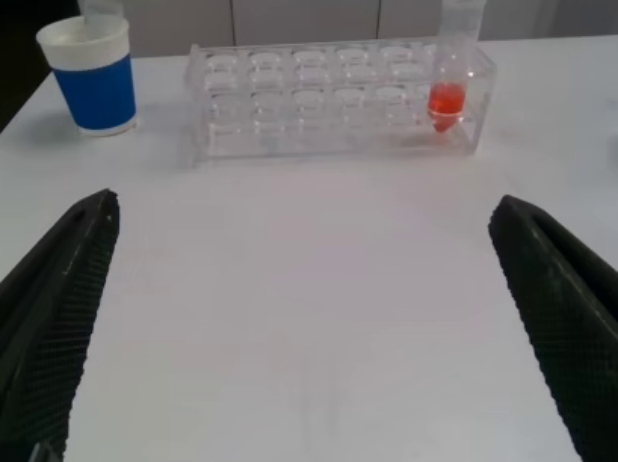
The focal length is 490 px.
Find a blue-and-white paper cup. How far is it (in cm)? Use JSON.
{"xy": [83, 49], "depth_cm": 39.8}
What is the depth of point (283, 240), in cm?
33.5
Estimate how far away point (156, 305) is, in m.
0.298
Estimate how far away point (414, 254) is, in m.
0.319
